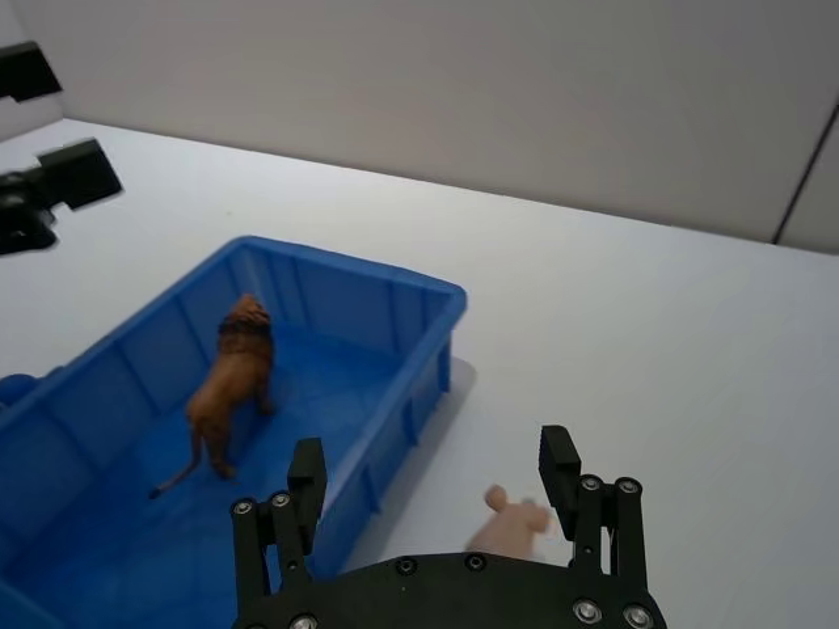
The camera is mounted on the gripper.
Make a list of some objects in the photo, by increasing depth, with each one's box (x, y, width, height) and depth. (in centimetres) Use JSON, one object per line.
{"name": "brown lion figurine", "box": [149, 295, 126, 204], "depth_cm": 29.4}
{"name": "blue plastic bin", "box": [0, 237, 465, 392], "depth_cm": 35.5}

